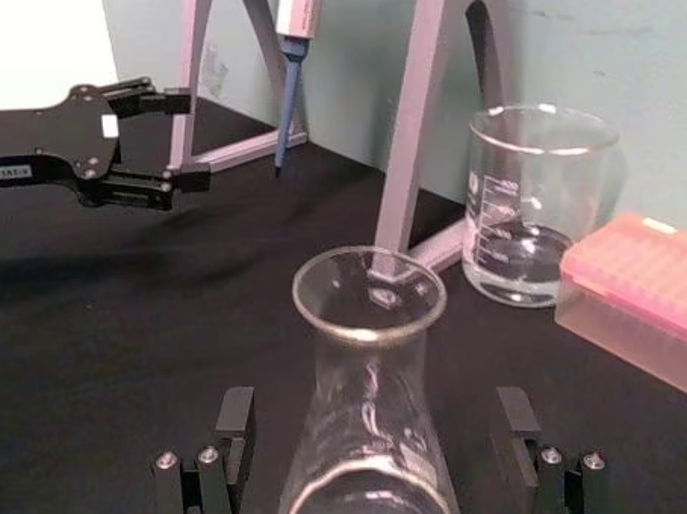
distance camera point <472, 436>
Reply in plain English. Point <472, 436> sits 31.7 cm from the camera.
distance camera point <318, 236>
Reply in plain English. Point <318, 236> sits 49.5 cm from the camera.
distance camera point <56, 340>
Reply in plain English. Point <56, 340> sits 38.5 cm from the camera.
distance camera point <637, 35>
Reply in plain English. Point <637, 35> sits 37.4 cm from the camera.
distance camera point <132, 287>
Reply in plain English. Point <132, 287> sits 43.6 cm from the camera.
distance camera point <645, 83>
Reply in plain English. Point <645, 83> sits 38.2 cm from the camera.
